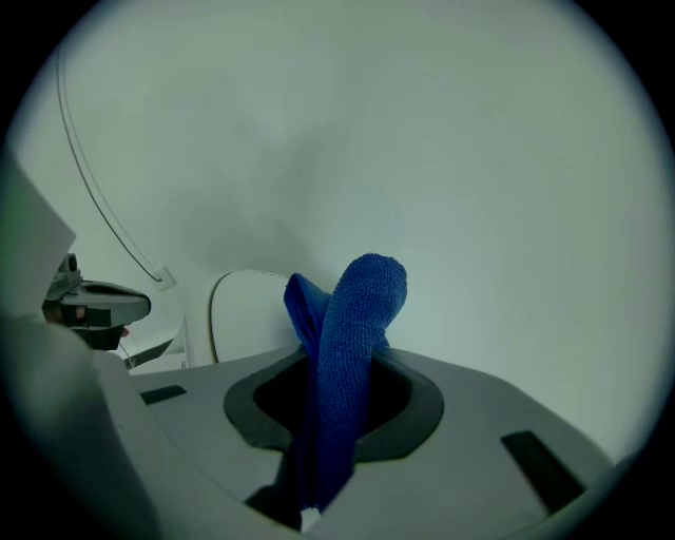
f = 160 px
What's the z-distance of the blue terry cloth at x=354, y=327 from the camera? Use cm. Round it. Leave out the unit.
8
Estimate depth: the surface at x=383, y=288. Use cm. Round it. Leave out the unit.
9
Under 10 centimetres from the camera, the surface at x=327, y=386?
yes
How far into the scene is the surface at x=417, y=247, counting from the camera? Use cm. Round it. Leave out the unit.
23
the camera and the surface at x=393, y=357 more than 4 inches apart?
no
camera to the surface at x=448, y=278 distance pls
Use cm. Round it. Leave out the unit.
21
